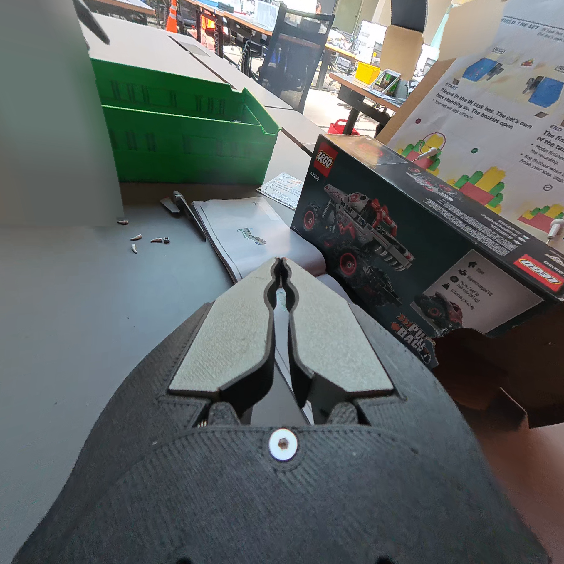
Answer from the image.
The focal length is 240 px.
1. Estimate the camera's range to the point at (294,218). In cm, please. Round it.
Depth: 36 cm.
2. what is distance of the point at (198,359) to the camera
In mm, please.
73 mm or so.
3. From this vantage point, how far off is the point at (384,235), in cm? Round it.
That's 24 cm.
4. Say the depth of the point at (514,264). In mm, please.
Depth: 173 mm.
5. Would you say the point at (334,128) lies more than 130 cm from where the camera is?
yes
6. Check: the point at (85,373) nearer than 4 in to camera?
no
